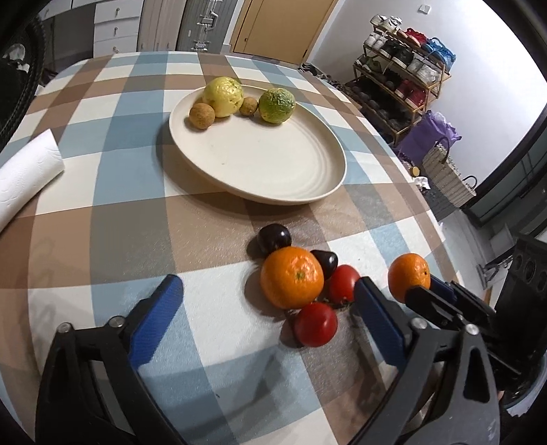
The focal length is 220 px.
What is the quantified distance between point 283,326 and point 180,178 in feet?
0.479

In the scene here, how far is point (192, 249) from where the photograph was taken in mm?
144

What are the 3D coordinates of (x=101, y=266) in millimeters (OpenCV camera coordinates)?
(-118, 31, 110)

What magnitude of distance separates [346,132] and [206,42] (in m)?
1.498

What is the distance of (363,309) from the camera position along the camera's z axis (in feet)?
0.325

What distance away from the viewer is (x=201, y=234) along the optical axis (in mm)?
153

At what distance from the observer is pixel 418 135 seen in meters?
1.058

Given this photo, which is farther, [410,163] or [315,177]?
[410,163]

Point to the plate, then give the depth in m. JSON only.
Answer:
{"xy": [260, 160], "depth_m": 0.213}

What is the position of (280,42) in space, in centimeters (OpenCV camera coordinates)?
(8.8, -193.4, 171.0)

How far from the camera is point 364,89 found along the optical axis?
1391 mm

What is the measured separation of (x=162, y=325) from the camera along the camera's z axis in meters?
0.083

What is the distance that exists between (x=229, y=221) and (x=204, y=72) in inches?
11.90

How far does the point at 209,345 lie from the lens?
4.54 inches

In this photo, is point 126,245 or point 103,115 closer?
point 126,245

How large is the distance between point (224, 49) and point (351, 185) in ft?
7.299

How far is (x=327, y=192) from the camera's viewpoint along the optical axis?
0.193 m

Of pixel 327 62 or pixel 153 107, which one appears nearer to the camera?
pixel 153 107
